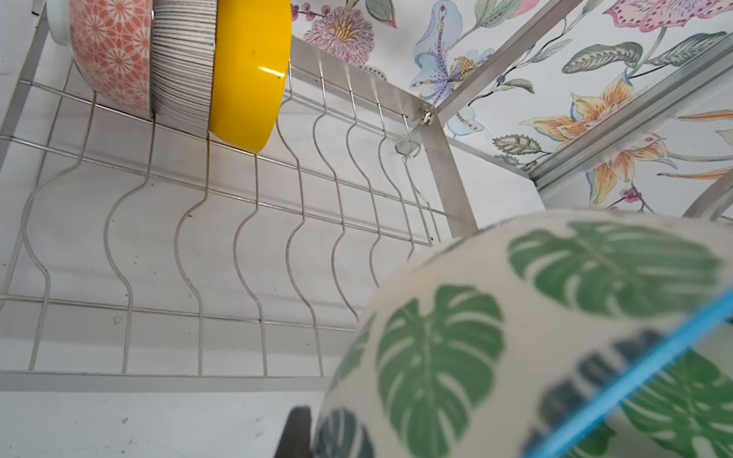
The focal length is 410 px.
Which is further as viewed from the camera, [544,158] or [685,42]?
[544,158]

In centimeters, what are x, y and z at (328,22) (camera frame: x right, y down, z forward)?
(-4.6, -22.8, 46.9)

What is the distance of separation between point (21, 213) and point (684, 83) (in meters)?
0.80

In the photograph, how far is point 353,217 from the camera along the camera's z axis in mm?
396

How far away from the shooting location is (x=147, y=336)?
0.24 metres

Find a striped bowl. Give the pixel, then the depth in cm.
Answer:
(187,37), 21.6 cm

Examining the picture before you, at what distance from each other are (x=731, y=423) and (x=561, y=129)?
2.253ft

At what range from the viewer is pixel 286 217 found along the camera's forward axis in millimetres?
345

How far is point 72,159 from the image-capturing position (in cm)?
25.5

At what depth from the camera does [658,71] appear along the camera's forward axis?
63.6 centimetres

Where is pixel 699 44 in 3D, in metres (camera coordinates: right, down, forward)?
(0.452, -0.239, 0.603)

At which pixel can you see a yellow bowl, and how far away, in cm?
(250, 65), 24.0 cm

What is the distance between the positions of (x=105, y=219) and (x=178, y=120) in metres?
0.08

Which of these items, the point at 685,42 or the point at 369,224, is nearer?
the point at 369,224

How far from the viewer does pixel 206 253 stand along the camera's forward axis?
0.941ft

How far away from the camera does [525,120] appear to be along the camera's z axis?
0.68 metres

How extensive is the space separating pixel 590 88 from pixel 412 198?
365mm

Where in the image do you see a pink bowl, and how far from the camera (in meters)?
[112,11], 0.193 meters

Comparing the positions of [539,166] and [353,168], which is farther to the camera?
[539,166]

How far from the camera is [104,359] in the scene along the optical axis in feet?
0.73
